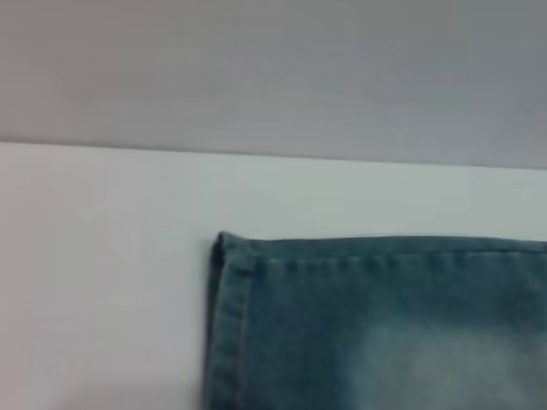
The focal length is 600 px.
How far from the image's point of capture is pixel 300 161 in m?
0.455

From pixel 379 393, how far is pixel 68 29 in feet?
0.878

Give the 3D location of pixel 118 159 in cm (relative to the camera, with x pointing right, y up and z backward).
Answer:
(-10.7, 3.2, -41.6)

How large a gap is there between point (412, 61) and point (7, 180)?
0.267 meters

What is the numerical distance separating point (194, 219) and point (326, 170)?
4.56 inches

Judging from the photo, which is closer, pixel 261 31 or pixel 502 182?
pixel 261 31

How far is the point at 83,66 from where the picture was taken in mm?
358

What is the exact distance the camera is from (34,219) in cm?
36.7

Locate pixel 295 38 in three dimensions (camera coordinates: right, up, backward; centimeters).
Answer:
(1.3, 9.9, -35.9)

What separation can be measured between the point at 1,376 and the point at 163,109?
0.187m

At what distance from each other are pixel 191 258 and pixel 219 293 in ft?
0.104

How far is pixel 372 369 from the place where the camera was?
35.0 cm

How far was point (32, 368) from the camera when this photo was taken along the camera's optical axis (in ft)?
0.997

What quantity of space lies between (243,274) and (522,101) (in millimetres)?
233

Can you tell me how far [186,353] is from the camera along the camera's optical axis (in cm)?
33.0

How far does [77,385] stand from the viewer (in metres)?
0.304

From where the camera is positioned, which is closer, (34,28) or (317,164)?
(34,28)

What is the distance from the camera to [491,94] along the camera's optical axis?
417 mm

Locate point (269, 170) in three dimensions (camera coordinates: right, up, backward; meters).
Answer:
(-0.003, 0.025, -0.442)

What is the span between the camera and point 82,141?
1.350 ft
